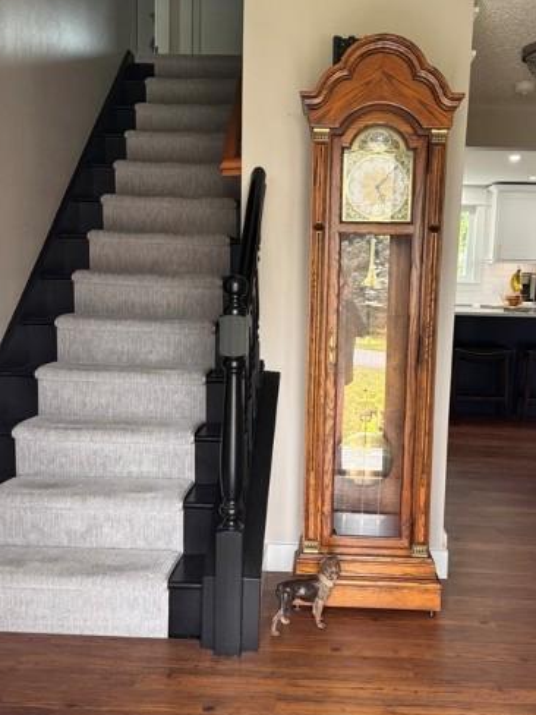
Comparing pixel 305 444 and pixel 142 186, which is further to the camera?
pixel 142 186

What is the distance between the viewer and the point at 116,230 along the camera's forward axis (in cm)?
427

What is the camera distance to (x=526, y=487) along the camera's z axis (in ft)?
16.2

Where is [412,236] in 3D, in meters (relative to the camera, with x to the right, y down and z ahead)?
(0.53, -0.44, 2.90)

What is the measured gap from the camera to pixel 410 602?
2954 millimetres

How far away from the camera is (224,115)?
4785 mm

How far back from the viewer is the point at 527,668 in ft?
8.43

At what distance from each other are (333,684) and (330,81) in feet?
6.61

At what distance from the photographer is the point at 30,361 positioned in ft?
12.0

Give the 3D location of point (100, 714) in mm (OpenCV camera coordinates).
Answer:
(-478, 1018, 2267)

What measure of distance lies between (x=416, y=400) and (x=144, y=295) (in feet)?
4.94

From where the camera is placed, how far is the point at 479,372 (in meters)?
7.30

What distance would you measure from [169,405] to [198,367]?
0.82 ft

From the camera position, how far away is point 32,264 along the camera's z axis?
3844mm

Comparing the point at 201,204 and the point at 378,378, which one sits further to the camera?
the point at 201,204

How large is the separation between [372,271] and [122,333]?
1.25m

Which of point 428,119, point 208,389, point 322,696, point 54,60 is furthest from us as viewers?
point 54,60

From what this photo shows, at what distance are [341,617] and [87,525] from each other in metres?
1.01

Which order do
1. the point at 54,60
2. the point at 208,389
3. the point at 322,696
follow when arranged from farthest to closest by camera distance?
the point at 54,60 → the point at 208,389 → the point at 322,696

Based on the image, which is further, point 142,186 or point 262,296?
point 142,186

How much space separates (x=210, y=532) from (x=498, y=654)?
1111 mm

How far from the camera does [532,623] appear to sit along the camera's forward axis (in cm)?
291

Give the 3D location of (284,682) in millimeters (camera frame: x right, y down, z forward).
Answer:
(53, 1016, 2466)
